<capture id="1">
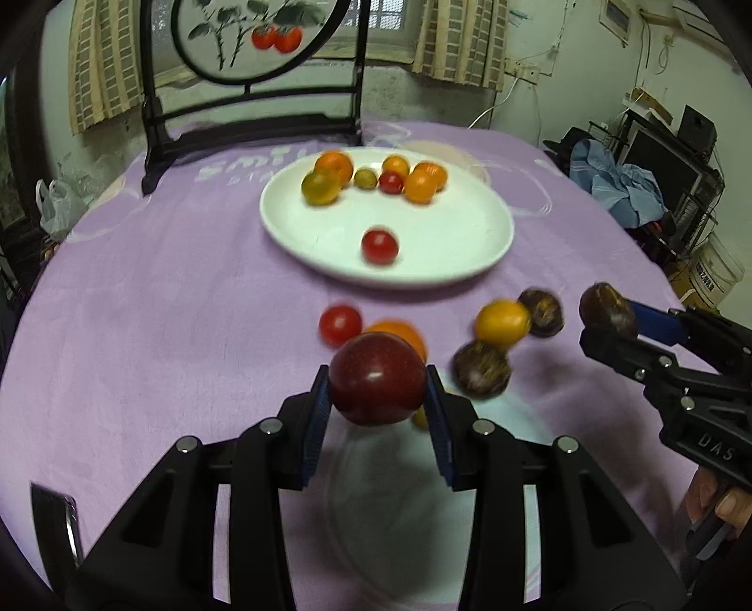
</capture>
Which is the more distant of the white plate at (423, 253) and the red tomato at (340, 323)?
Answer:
The white plate
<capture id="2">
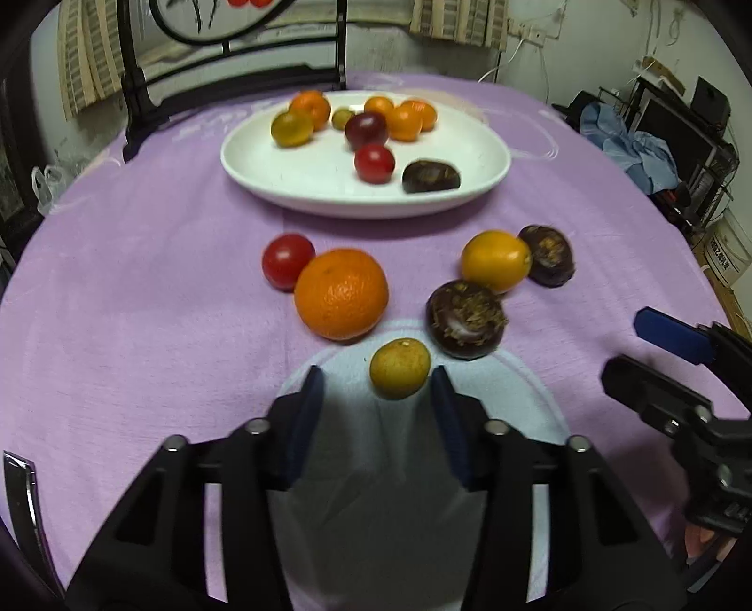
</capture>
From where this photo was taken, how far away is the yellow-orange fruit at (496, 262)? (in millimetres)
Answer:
142 mm
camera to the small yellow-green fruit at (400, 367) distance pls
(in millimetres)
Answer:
115 mm
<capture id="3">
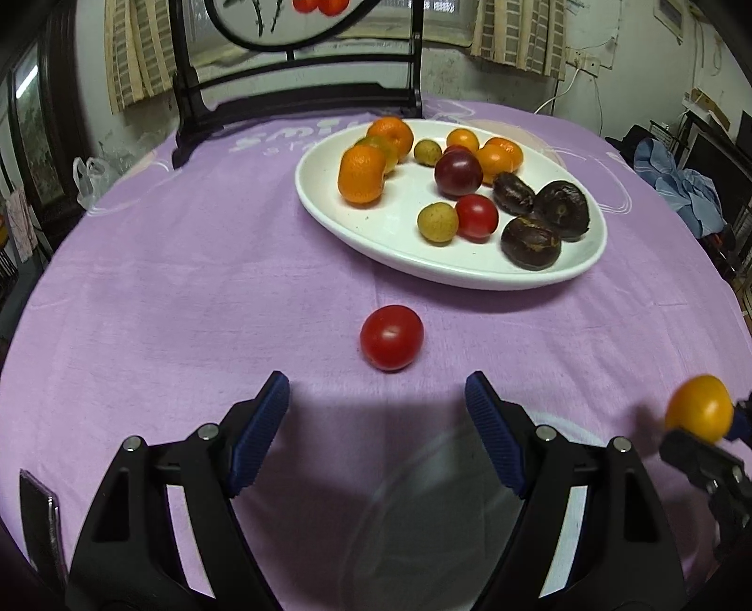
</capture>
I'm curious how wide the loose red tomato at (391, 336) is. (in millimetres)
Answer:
28 mm
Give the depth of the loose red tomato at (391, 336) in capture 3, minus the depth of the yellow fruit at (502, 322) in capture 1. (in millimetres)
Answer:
-62 mm
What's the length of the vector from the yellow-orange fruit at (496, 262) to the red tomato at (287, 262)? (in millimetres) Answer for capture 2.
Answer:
108 mm
